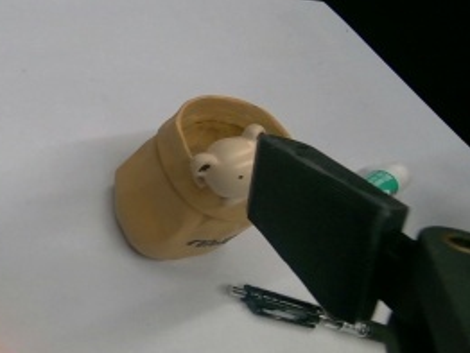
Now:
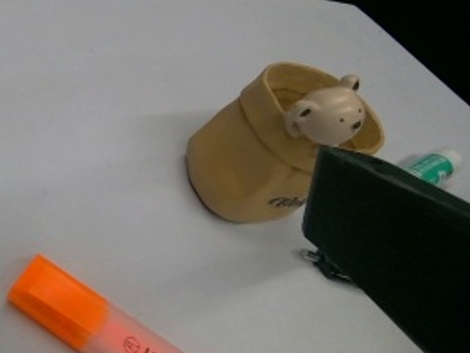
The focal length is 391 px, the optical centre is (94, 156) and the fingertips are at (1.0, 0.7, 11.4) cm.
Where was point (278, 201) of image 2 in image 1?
[197, 242]
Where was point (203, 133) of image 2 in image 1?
[126, 168]
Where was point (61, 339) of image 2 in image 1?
out of view
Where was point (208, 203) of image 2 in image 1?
[132, 241]
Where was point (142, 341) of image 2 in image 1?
out of view
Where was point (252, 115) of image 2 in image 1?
[164, 158]
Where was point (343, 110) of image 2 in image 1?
[243, 164]
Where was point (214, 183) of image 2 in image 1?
[136, 221]
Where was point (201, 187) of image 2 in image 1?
[125, 223]
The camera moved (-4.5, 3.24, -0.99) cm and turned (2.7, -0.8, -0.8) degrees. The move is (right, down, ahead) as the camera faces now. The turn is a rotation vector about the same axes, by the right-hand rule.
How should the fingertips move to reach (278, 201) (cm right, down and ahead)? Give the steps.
Match in image 1: (197, 242)
Lens distortion: small
Corrected for the turn = (197, 242) rotated by (-2.7, 0.8, 0.8) degrees = (203, 263)
Disparity in x = 203 - 278 = -75 px
Pixels from centre = 203 - 94 = 109 px
Depth = (focal length × move right - pixels from centre × move ahead) / disparity = (391 × (-4.5) - 109 × (-0.99)) / (-75) = (-1759.5 - (-107.91)) / (-75) = -1651.59 / (-75) = 22.0 cm
Right of the camera = (x - centre x) × depth / focal length = (278 - 94) × 22.0 / 391 = 10.4 cm
Down from the camera = (y - centre y) × depth / focal length = (201 - 156) × 22.0 / 391 = 2.5 cm
Offset = (right, down, depth) - fingertips = (10.4, 2.5, 22.0) - (1.0, 0.7, 11.4) = (9.4, 1.8, 10.6) cm
Between the fingers? no
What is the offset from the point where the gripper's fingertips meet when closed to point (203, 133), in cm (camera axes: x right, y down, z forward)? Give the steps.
Match in image 1: (126, 168)
Lens distortion: small
Corrected for the turn = (126, 168) rotated by (-2.7, 0.8, 0.8) degrees = (131, 187)
Disparity in x = 131 - 203 = -72 px
Pixels from centre = 131 - 94 = 37 px
Depth = (focal length × move right - pixels from centre × move ahead) / disparity = (391 × (-4.5) - 37 × (-0.99)) / (-72) = (-1759.5 - (-36.63)) / (-72) = -1722.87 / (-72) = 23.9 cm
Right of the camera = (x - centre x) × depth / focal length = (203 - 94) × 23.9 / 391 = 6.7 cm
Down from the camera = (y - centre y) × depth / focal length = (133 - 156) × 23.9 / 391 = -1.4 cm
Offset = (right, down, depth) - fingertips = (6.7, -1.4, 23.9) - (1.0, 0.7, 11.4) = (5.7, -2.1, 12.5) cm
Between the fingers? no
